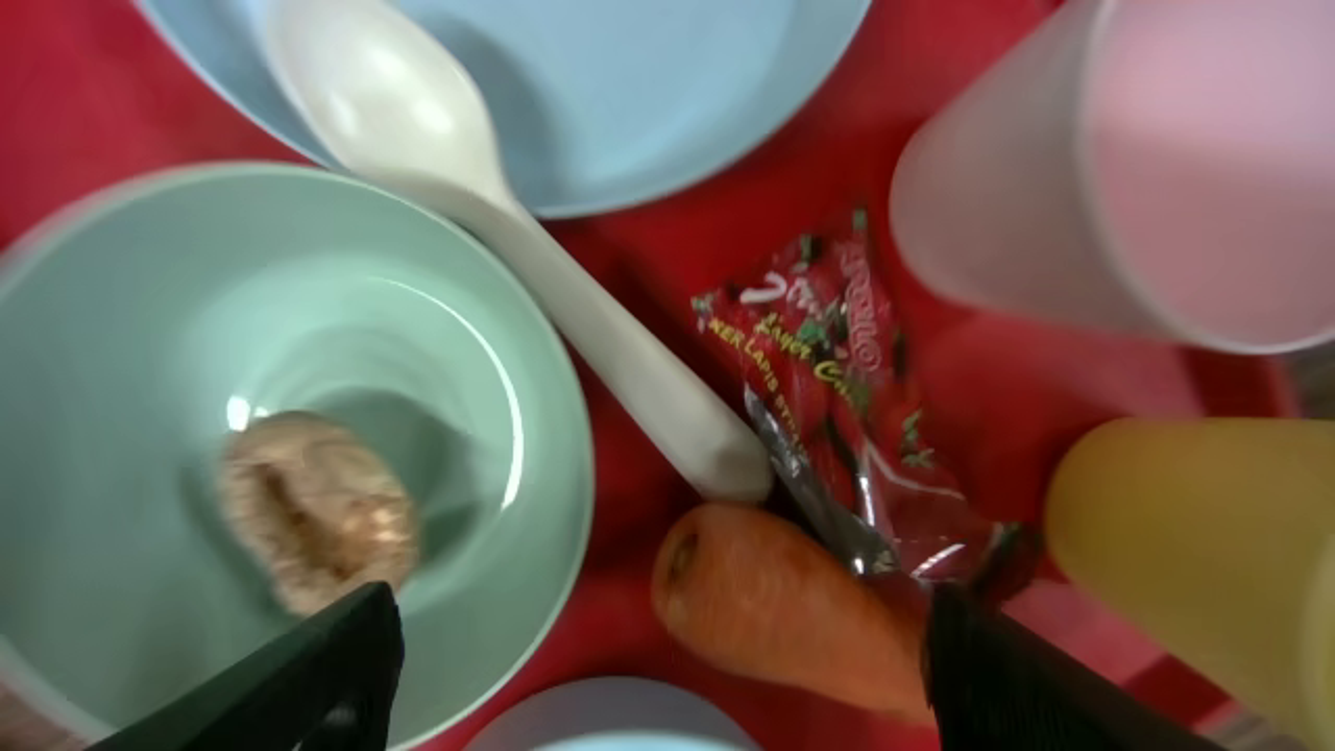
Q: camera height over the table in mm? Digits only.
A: 185
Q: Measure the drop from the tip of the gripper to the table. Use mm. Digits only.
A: 93
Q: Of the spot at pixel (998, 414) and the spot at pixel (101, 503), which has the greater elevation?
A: spot at pixel (101, 503)
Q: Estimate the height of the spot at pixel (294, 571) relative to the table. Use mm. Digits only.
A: 26
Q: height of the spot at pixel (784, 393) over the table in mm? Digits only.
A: 22
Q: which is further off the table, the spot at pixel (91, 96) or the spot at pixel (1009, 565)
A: spot at pixel (1009, 565)
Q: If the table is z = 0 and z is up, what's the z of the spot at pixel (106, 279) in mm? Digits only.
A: 37
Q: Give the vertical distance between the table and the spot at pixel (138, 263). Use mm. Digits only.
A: 34
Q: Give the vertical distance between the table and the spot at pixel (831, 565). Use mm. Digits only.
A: 30
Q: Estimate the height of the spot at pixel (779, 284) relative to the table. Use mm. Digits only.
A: 20
